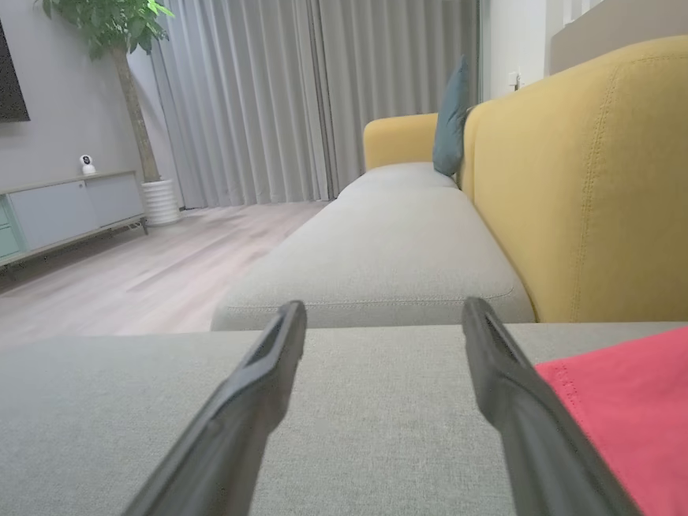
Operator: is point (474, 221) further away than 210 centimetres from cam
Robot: No
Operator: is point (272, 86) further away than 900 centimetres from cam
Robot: No
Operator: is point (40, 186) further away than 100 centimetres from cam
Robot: Yes
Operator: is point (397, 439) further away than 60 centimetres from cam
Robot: No
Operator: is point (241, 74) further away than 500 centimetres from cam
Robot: No
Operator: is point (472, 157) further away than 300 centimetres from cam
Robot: No
